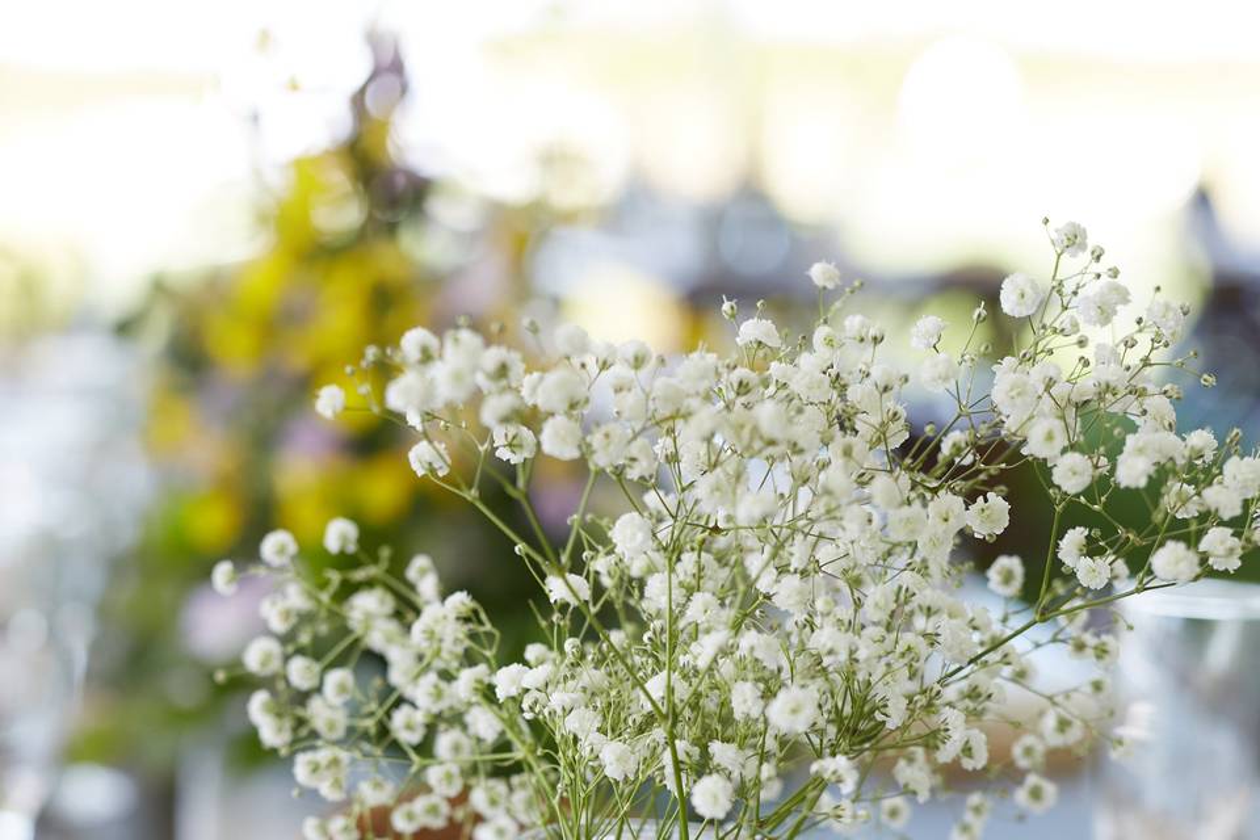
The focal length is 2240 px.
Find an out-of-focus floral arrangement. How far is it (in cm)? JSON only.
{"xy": [260, 419], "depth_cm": 126.0}
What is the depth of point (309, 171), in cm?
122.8
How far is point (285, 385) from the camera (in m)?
1.264
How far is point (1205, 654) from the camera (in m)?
0.930
